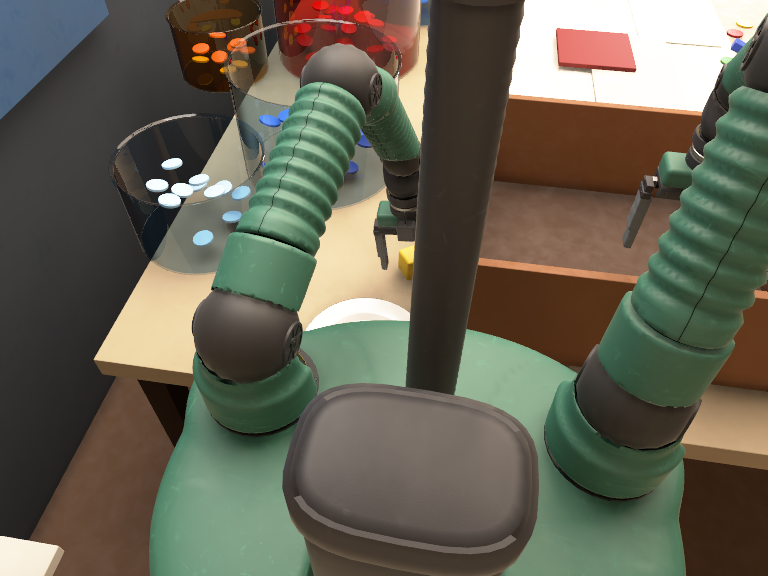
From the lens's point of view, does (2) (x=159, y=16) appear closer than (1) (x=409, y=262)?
No

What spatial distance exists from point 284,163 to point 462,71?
347 mm

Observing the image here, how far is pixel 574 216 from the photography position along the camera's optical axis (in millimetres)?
1379

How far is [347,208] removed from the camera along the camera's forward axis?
1412mm

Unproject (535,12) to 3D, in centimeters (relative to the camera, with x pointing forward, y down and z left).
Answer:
(209.5, -96.5, -53.1)

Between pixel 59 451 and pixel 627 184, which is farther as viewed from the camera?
pixel 59 451

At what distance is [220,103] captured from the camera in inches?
99.72

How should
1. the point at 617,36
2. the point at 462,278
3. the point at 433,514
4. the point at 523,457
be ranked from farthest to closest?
1. the point at 617,36
2. the point at 462,278
3. the point at 523,457
4. the point at 433,514

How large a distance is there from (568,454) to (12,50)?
1371 millimetres

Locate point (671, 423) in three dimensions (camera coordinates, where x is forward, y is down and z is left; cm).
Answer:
(53.3, 12.1, -25.6)

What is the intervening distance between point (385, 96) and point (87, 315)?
1370mm

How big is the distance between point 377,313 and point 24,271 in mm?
924

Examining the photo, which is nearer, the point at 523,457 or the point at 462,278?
the point at 523,457

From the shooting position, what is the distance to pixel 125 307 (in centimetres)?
120.6

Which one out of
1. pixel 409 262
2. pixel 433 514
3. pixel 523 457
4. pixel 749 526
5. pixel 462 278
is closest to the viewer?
pixel 433 514

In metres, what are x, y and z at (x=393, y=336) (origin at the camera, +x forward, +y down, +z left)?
(0.760, 0.062, -0.012)

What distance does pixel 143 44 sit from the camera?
188.2cm

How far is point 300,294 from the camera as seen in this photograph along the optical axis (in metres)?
0.615

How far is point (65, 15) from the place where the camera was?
143.3 centimetres

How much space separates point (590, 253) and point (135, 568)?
1.398 metres

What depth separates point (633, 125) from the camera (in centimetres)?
129.6

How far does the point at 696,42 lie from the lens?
6.390 feet

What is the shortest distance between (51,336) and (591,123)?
4.806 feet
